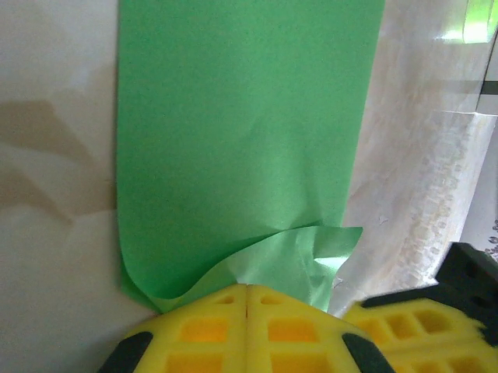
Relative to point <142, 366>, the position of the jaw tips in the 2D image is higher.
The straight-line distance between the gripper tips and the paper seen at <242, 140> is 2.0 inches.
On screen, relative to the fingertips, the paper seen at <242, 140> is higher.
